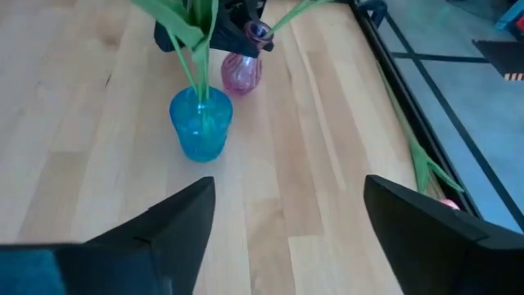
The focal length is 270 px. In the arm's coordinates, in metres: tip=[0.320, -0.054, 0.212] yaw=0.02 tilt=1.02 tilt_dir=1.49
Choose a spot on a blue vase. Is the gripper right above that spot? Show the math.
Blue vase: at (201, 119)
Where the gripper would land: (240, 288)
Offset right in the image ≈ -0.057 m
Offset up in the image ≈ 0.145 m
Image right, in the arm's axes = (cos(yaw), sin(yaw)) = (cos(0.02), sin(0.02)) = (1.000, 0.020)
Image up, in the arm's axes = (-sin(yaw), cos(yaw)) = (-0.020, 1.000)
Move = offset right · image right + offset up · image up = -0.057 · (1.000, 0.020) + 0.145 · (-0.020, 1.000) = (-0.060, 0.144) m
New position = tip + move = (0.320, -0.054) + (-0.060, 0.144) = (0.260, 0.090) m
Distance to move = √((-0.060)² + 0.144²) = 0.156 m
Lined up (within 0.02 m)? 0.156 ≥ 0.02, so no
